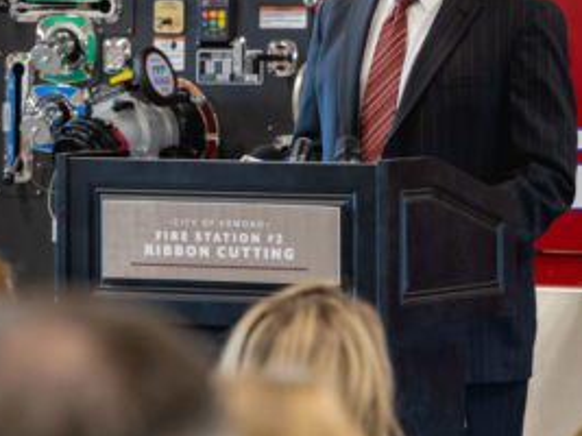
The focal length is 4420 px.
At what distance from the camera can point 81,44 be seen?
42.6ft

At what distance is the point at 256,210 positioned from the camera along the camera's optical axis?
8.14 metres

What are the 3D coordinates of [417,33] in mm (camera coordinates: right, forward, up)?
(278, 9701, 405)

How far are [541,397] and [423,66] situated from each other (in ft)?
8.22

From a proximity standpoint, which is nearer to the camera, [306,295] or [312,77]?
[306,295]

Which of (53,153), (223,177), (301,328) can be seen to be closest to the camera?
(301,328)

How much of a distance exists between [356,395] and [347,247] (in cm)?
253

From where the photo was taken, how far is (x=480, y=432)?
909 cm

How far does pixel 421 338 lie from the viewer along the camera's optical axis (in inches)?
324

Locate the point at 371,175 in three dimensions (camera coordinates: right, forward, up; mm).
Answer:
(146, 7980, 77)

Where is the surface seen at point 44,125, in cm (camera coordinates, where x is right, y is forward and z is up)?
(-71, 1281, 27)

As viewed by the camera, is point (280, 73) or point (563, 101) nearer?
point (563, 101)

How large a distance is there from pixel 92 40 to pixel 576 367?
204cm

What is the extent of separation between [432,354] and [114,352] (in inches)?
233

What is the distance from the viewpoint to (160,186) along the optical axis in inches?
326

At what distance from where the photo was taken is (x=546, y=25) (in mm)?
9462

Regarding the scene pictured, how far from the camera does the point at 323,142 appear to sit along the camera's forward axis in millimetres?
9858

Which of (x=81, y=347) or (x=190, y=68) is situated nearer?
(x=81, y=347)

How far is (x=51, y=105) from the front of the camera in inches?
509

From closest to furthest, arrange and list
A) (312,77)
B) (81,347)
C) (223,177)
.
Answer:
(81,347) < (223,177) < (312,77)

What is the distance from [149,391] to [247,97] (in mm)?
10354

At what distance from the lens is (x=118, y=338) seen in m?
2.50

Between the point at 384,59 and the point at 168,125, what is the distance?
2.81m
